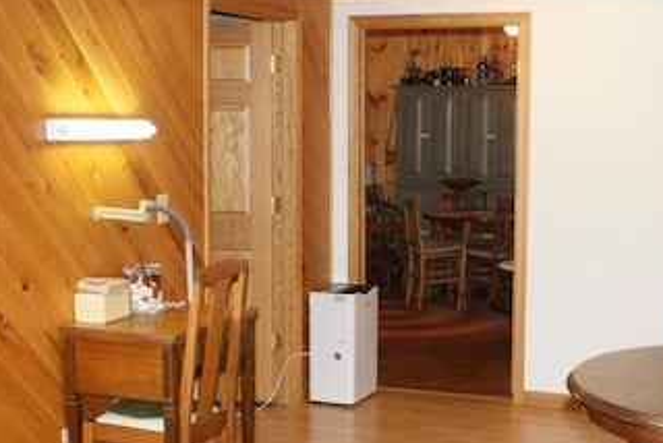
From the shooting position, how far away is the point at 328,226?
21.2ft

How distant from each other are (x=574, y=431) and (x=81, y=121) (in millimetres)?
2978

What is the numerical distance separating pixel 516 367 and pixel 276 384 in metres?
1.34

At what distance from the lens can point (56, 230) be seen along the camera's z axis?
13.6 ft

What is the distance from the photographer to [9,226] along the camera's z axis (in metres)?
3.89

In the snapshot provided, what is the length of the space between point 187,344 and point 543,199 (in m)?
2.74

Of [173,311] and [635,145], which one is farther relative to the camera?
[635,145]

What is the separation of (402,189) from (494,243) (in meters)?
2.04

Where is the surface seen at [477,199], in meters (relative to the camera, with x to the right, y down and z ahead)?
(1.39, -0.21, 10.56)

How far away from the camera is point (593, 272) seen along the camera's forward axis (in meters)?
5.99

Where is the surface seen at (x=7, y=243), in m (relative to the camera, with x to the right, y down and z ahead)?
(-1.11, 0.08, 3.88)

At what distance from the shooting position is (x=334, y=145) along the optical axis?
6.47 m

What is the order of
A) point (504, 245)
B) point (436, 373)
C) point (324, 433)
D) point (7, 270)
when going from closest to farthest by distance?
point (7, 270), point (324, 433), point (436, 373), point (504, 245)

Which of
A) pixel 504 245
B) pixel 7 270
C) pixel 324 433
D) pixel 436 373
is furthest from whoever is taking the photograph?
pixel 504 245

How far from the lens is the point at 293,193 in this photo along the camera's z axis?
6018 millimetres

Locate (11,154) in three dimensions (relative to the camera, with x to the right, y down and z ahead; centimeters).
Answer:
(-110, -23, 389)

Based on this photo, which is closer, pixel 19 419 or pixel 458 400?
pixel 19 419

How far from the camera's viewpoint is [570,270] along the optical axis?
19.8ft

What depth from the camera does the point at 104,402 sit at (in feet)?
14.4

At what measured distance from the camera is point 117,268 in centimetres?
451

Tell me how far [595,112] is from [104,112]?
277 centimetres

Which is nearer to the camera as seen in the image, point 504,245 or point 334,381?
point 334,381

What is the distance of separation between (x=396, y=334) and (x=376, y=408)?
221 cm
